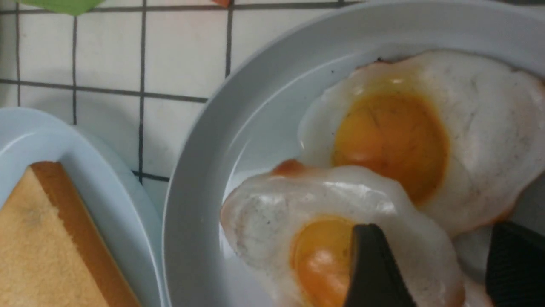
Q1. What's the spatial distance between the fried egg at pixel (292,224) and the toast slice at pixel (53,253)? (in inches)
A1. 5.3

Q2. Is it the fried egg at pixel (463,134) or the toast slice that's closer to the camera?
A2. fried egg

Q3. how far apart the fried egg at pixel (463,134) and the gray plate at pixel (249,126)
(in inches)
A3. 3.2

